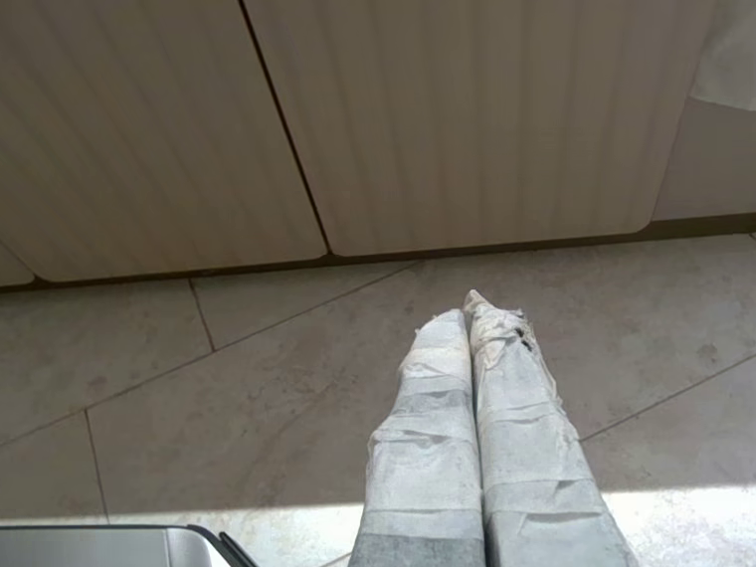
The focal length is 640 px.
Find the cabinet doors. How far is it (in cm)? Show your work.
Position in the image: (473, 119)
Endpoints: (289, 128), (676, 128)
Size in pixels = 676 − 289 = 387 px
Actual size ≈ 41.5 cm
Depth = focal length × actual size / size in pixels = 640 × 41.5 / 387 = 68.6 cm
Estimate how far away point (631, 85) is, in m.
0.637
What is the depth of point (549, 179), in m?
0.753
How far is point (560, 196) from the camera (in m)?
0.777
